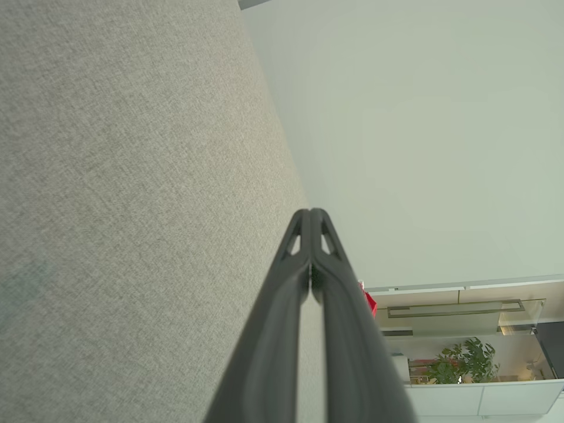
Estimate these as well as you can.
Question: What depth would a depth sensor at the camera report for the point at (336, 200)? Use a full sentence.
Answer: Judging by eye, the point at (336, 200) is 830 millimeters from the camera.

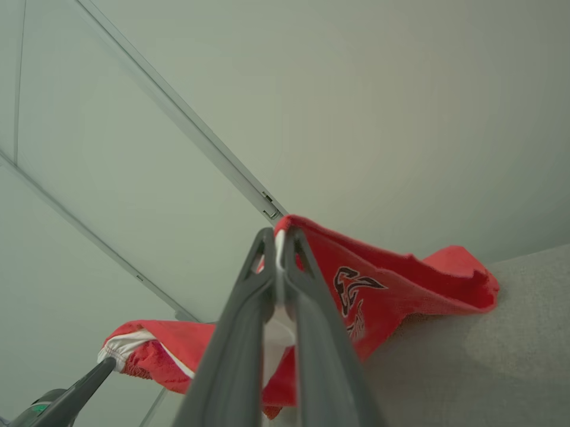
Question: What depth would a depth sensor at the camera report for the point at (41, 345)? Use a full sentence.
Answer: Judging by eye, the point at (41, 345) is 934 millimeters from the camera.

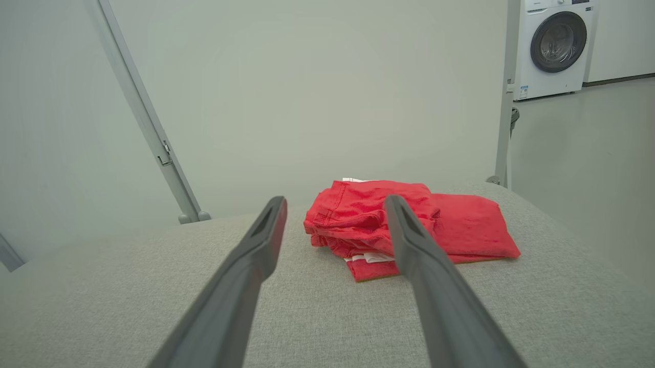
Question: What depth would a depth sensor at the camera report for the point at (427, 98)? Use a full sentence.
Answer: Judging by eye, the point at (427, 98) is 598 millimeters from the camera.

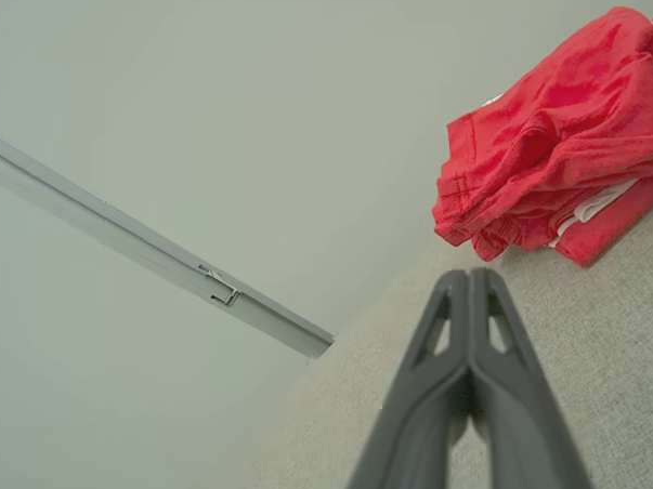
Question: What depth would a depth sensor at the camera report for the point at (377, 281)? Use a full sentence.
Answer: Judging by eye, the point at (377, 281) is 868 millimeters from the camera.

